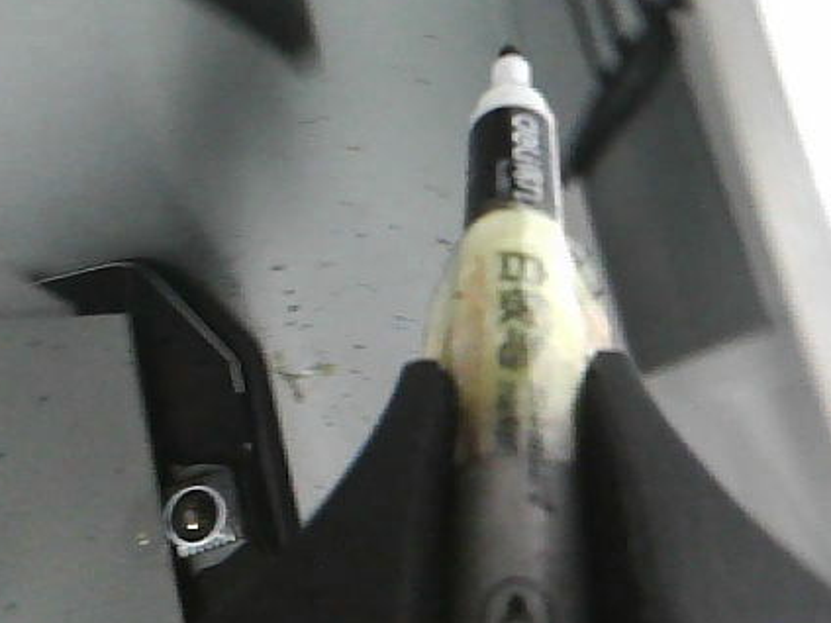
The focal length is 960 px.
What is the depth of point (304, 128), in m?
1.119
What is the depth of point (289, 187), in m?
1.093
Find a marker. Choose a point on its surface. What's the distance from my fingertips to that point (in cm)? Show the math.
Where the fingertips would meet: at (515, 432), depth ≈ 11.7 cm
Marker: at (516, 328), depth ≈ 11.5 cm
Ahead = object depth − fingertip depth = 11.5 − 11.7 = -0.2 cm
Right of the fingertips ≈ 0.0 cm
Down from the fingertips ≈ -1.3 cm
Straight-line distance = √(ahead² + right² + down²) = √((-0.2)² + 0.0² + (-1.3)²) = 1.3 cm
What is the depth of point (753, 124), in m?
0.271
